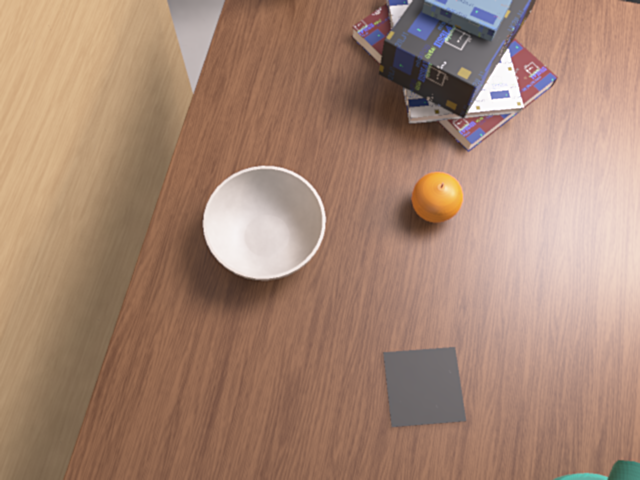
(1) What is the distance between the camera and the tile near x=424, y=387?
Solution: From the viewpoint of this photo, the tile near x=424, y=387 is 0.759 m away.
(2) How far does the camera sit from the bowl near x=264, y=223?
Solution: Measured from the camera, the bowl near x=264, y=223 is 0.825 m away.
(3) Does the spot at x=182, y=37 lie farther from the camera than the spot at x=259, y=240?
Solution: yes
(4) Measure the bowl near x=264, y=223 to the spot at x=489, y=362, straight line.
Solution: The distance separating the bowl near x=264, y=223 and the spot at x=489, y=362 is roughly 0.308 m.
